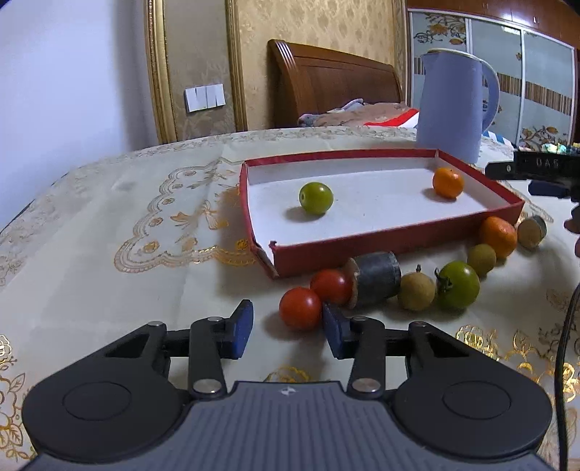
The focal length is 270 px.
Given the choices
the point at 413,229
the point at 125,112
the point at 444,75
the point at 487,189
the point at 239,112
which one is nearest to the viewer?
the point at 413,229

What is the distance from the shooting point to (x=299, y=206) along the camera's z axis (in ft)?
0.970

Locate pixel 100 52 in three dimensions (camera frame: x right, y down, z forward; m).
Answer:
(-0.615, -0.620, 0.564)

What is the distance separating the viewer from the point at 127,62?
660mm

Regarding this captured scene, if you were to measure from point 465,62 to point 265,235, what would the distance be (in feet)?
1.642

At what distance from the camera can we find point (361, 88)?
1637 millimetres

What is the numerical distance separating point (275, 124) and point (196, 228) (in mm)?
1161

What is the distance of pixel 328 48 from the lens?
1.401 metres

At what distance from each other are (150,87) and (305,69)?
82.1cm

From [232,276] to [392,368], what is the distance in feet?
0.433

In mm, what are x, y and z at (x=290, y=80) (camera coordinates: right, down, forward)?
(15, -747, 1103)

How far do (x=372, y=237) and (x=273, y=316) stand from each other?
9.0 centimetres

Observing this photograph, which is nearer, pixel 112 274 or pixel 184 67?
pixel 112 274

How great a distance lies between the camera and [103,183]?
0.424m

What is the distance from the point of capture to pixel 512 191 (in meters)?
0.334

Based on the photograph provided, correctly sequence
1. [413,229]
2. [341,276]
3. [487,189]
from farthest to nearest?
1. [487,189]
2. [413,229]
3. [341,276]

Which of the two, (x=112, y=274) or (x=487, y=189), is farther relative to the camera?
(x=487, y=189)

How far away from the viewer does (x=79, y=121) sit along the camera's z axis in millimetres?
615

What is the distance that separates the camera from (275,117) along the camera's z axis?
1264mm

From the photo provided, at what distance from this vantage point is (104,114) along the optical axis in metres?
0.681

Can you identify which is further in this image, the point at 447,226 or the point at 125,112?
the point at 125,112

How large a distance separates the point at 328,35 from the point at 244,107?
92.6 centimetres

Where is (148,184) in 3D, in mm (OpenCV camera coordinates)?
(-222, -90, 385)
